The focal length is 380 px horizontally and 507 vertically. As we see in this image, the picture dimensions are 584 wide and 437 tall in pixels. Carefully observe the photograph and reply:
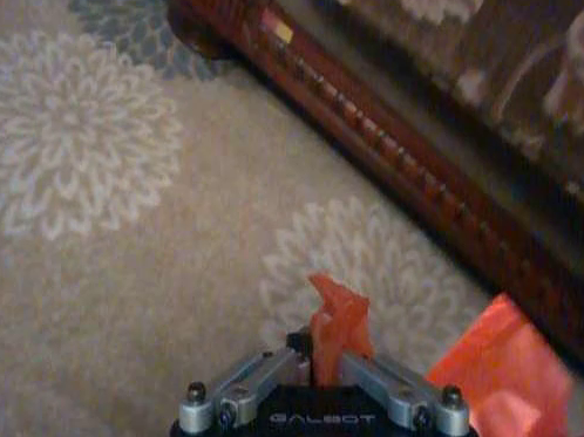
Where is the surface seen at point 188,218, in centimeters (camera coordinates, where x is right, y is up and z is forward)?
(-15.5, 0.0, 57.3)

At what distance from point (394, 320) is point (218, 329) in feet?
0.980

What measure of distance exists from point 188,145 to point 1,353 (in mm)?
339

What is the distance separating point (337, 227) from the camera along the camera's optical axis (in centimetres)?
68.7

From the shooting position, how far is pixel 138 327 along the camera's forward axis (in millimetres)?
470

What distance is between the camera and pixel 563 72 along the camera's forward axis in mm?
426

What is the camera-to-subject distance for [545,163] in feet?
1.557

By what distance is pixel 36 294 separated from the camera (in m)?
0.441

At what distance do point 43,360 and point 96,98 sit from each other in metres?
0.330

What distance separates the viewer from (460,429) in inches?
4.83

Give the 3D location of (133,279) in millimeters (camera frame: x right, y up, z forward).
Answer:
(-206, -59, 496)

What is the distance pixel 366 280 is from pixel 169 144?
1.220ft

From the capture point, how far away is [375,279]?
664mm

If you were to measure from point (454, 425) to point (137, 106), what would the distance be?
633 mm

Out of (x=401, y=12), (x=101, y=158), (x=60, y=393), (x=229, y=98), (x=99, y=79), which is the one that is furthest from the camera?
(x=229, y=98)

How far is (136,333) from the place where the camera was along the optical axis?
1.529 ft

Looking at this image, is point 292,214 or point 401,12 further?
point 292,214

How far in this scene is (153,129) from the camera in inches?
24.72

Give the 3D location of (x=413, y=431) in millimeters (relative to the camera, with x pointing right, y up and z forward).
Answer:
(40, -53, 126)

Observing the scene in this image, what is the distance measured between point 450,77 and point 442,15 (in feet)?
0.193

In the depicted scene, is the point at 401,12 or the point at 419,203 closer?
the point at 401,12

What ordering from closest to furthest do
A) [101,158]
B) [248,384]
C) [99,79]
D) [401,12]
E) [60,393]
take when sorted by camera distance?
[248,384] < [60,393] < [401,12] < [101,158] < [99,79]

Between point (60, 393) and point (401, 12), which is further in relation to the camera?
point (401, 12)
